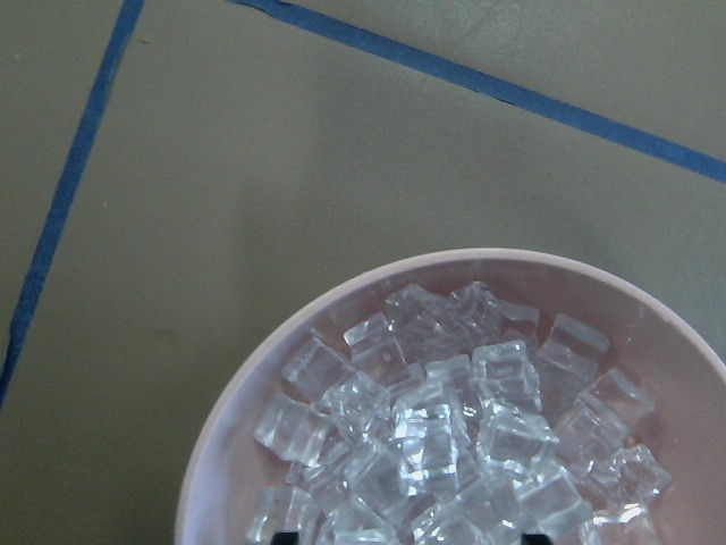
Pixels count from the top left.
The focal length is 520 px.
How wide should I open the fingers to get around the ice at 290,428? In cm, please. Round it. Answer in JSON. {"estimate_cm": 3}
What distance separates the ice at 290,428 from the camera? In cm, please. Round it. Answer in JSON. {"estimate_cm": 22}
